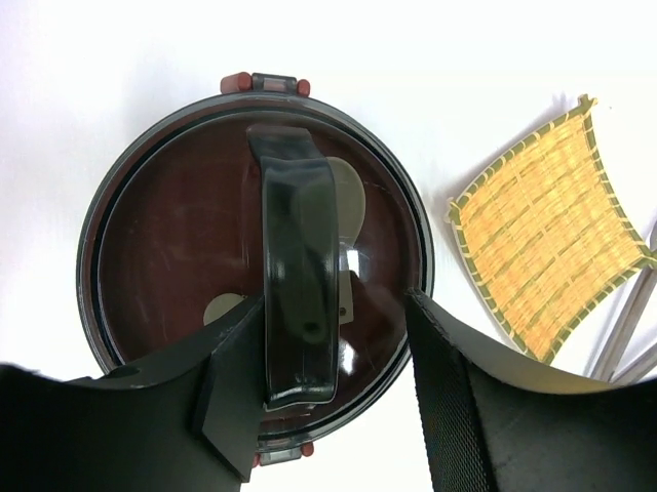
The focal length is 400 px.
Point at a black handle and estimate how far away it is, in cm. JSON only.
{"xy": [300, 278], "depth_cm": 11.9}
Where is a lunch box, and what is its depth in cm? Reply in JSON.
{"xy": [176, 257], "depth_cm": 15.7}
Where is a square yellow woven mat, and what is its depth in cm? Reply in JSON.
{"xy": [544, 236], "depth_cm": 43.0}
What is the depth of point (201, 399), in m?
0.08
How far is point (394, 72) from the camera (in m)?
0.37
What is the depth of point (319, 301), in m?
0.12
